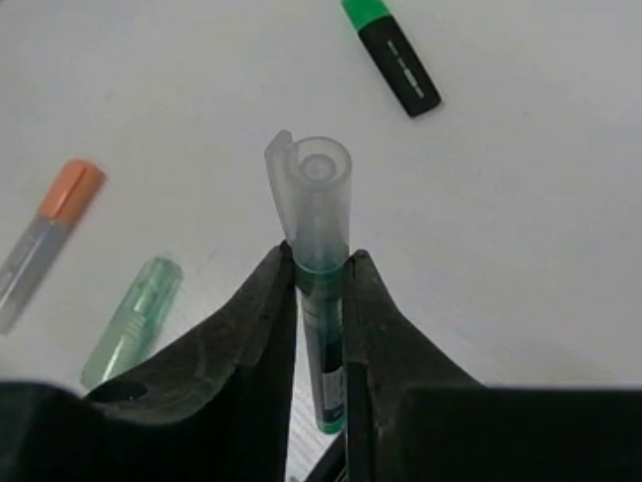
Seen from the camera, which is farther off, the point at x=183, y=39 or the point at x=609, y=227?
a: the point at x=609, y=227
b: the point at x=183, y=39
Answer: b
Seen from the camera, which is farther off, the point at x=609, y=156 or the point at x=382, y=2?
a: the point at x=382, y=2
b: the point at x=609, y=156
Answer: a
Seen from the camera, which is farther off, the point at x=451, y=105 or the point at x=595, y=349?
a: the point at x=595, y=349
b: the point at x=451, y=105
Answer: b
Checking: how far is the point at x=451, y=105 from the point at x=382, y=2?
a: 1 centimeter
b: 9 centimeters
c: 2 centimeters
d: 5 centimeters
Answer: b
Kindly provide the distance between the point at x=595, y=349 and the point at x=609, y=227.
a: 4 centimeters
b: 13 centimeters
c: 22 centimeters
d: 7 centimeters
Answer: d
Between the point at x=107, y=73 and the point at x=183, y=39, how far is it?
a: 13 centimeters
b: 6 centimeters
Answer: b
